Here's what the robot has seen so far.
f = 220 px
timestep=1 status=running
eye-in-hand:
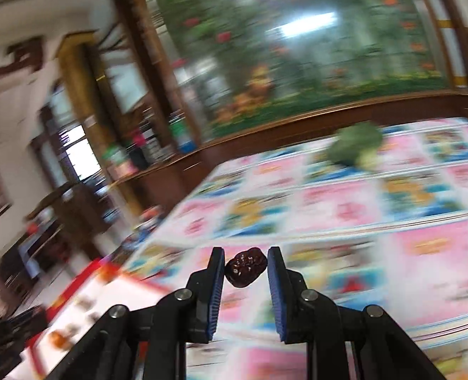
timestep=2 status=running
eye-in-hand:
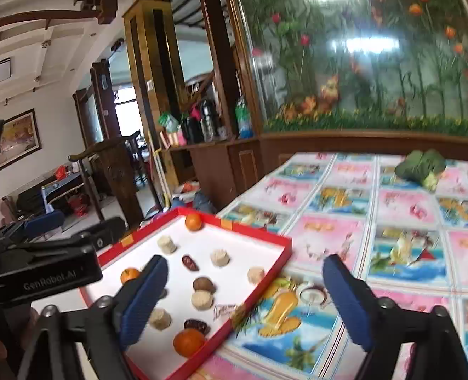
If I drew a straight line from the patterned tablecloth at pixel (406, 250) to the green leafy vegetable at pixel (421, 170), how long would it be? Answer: 258 mm.
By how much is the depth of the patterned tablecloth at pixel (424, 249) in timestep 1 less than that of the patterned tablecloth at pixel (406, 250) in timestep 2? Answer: 71 mm.
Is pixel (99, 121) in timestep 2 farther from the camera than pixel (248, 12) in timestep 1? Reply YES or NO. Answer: YES.
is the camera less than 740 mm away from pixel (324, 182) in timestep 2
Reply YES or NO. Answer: YES.
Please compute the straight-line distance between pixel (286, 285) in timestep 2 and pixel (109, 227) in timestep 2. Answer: 212 mm.
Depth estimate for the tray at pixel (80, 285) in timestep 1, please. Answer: 330 mm.
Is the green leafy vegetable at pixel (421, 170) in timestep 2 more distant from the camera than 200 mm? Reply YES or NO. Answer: YES.
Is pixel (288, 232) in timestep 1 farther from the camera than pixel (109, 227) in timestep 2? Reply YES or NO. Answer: YES.
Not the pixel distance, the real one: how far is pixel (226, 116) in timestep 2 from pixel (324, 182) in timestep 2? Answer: 1288 mm.
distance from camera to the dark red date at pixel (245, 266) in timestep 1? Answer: 115 mm.
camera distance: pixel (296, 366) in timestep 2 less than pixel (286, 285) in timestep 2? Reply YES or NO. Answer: YES.
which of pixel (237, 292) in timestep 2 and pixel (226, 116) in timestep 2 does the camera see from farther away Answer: Pixel (226, 116) in timestep 2.
